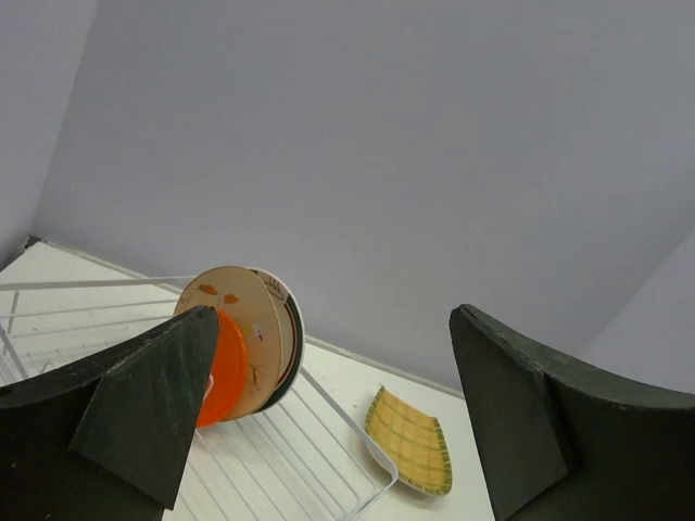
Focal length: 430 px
- Suppose the image is cut in two down the middle and only the left piece is saved. Is the part of the tan plate near [228, 288] in the saved piece?
- Yes.
- Was the camera aimed too far right to have the tan plate near [228, 288] centred?
- Yes.
